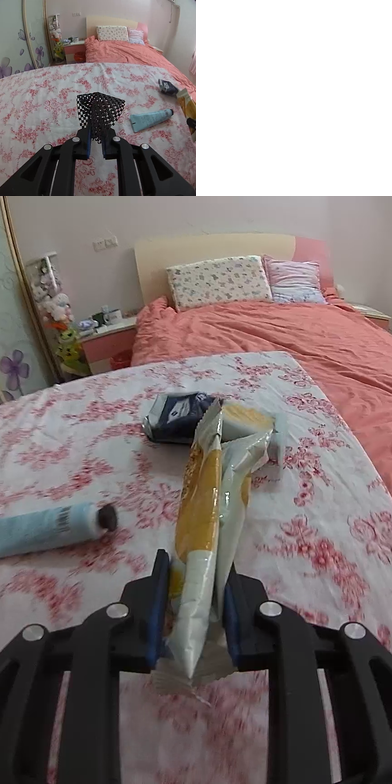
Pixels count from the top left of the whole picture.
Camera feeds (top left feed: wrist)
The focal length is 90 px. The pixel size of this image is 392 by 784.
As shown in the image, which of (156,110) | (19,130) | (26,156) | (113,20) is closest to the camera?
(26,156)

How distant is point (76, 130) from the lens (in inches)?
6.41

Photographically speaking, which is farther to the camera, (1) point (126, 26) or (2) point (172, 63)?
(2) point (172, 63)

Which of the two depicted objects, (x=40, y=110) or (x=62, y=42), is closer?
(x=40, y=110)

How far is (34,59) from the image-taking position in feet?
3.85

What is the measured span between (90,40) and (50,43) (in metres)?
0.99

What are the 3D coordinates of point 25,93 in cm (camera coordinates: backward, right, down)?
(-22.5, -22.5, -1.4)

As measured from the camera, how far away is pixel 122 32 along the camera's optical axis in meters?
1.56

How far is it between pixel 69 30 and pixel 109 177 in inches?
90.29

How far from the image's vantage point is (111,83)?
10.22 inches

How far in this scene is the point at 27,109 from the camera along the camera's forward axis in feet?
0.62

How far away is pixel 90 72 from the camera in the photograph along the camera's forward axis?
0.977 ft

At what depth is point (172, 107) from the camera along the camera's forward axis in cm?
20.5

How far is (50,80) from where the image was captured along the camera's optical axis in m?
0.27

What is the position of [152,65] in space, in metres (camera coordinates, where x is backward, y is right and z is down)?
(-0.999, 0.711, -0.420)

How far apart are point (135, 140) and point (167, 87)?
19.4 cm

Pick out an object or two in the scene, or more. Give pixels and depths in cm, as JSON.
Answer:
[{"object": "floral tablecloth", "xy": [36, 105], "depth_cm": 19.7}, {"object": "bed", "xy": [126, 52], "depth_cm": 121.9}]

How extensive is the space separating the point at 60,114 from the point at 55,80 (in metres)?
0.14
